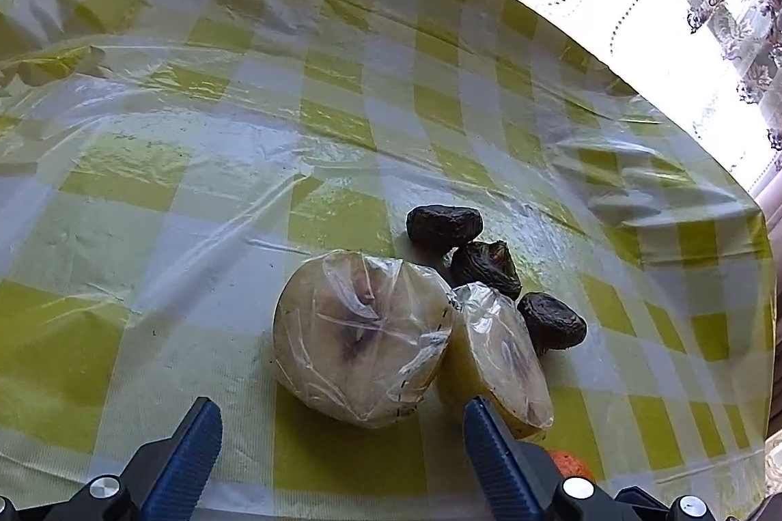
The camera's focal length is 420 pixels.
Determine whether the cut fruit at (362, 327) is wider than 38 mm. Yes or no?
Yes.
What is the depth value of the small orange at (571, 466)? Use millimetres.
134 mm.
